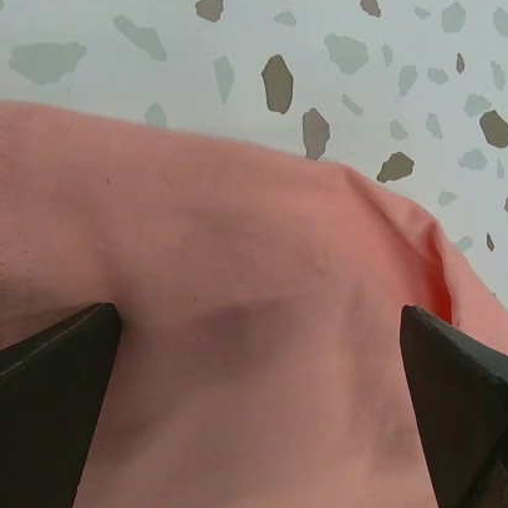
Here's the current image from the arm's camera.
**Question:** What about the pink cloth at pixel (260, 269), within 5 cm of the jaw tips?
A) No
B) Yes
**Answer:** B) Yes

